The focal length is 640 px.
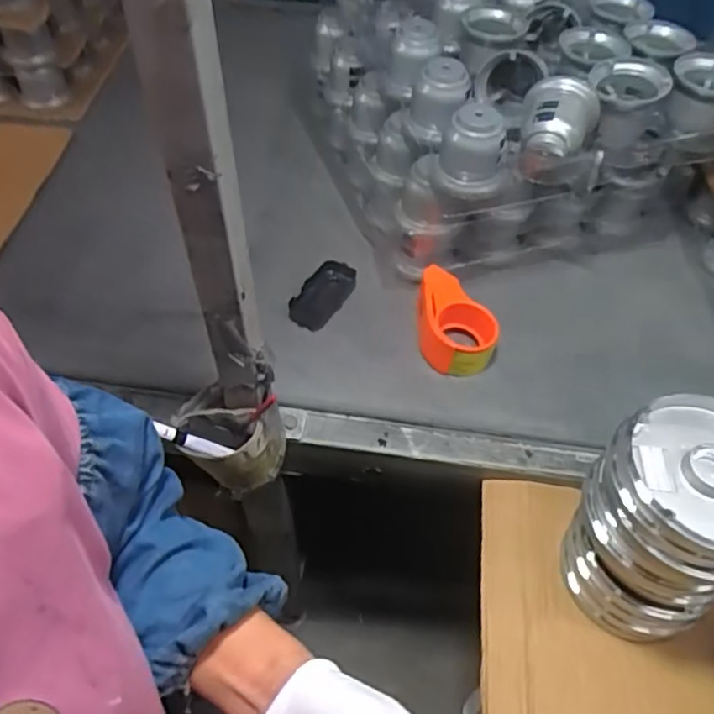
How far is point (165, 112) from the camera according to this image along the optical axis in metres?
0.412

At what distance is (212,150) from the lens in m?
0.426

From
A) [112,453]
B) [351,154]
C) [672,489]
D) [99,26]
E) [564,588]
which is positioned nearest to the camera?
[112,453]

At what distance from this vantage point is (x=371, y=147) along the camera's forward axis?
95.0 centimetres

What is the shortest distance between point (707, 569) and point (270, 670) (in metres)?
0.351

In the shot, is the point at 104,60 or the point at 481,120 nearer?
the point at 481,120

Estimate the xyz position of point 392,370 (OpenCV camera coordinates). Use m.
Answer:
(0.045, 0.017, 0.808)

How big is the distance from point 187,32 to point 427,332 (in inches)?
19.45

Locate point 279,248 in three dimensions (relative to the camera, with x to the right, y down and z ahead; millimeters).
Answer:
(-112, -157, 917)

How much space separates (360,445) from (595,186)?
46.9 cm

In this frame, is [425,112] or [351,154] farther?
[351,154]

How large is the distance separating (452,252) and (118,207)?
505 millimetres

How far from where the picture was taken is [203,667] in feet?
1.189

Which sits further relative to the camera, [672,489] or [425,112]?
[425,112]

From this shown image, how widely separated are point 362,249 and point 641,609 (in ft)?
1.889

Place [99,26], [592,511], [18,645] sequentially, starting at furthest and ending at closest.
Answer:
1. [99,26]
2. [592,511]
3. [18,645]

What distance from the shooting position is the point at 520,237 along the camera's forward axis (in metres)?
0.904

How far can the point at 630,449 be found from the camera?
0.549 m

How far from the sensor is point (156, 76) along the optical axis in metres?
0.393

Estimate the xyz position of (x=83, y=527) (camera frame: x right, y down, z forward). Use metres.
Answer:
(-0.121, 0.075, 0.282)

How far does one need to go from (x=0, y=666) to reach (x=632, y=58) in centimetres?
89.0

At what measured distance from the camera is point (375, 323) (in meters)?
0.847

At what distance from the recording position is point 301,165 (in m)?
1.073
